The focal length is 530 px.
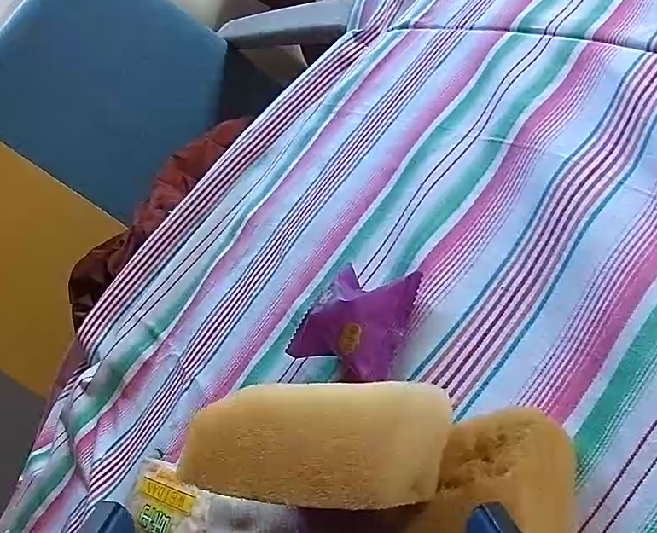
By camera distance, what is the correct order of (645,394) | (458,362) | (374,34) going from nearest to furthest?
(645,394), (458,362), (374,34)

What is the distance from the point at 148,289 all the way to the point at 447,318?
28.5cm

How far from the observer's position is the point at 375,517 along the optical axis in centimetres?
16.2

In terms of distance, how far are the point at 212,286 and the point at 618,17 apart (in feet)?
1.133

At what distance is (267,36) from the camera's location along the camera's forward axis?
74.7cm

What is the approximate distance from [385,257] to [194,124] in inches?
27.49

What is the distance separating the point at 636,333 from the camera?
6.69 inches

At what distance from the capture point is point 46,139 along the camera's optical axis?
81.1cm

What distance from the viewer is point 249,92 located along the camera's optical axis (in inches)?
35.70

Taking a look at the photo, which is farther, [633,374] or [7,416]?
[7,416]

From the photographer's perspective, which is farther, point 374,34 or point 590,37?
point 374,34

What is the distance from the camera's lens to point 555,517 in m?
0.136

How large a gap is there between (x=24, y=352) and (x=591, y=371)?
38.62 inches

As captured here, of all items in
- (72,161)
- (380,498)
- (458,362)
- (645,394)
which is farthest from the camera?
(72,161)

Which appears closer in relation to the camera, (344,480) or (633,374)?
(344,480)

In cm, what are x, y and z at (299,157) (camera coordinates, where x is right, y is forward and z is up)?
(-2.2, 41.4, 8.8)

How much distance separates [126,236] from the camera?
2.121ft

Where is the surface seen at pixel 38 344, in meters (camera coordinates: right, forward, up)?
(-0.549, 0.880, -0.131)

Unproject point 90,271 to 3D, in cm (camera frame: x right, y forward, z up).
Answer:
(-31.5, 64.7, 0.2)

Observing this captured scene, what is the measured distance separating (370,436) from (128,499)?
0.892 feet

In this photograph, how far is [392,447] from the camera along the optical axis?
0.125 meters

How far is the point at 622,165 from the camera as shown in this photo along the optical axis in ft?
0.711

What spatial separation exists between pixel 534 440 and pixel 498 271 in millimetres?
102
